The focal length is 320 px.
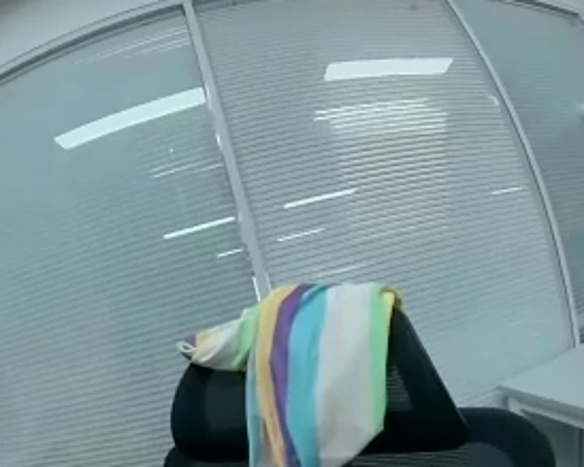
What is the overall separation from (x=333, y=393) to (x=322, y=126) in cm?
87.1

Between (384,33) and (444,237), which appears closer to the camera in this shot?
(444,237)

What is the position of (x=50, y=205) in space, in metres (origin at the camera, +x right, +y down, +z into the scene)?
(-0.737, -0.115, 0.852)

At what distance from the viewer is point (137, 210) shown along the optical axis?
880 millimetres

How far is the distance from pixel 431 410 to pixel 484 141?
1073 mm

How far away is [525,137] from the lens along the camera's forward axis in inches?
42.54

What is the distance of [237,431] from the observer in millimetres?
351

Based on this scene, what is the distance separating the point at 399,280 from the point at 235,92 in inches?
29.89

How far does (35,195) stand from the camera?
2.800 feet

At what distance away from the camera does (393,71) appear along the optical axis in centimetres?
108.2

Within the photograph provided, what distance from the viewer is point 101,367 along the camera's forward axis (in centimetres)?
75.9

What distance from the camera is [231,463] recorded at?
346 mm

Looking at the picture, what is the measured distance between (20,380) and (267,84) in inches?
47.58

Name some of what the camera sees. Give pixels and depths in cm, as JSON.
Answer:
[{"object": "chair", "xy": [429, 412], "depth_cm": 26.9}]

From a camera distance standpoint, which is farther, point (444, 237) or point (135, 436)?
point (444, 237)

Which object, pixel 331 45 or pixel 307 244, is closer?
pixel 307 244

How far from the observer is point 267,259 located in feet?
2.910

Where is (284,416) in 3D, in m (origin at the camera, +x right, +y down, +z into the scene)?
(-0.005, 0.182, 0.288)
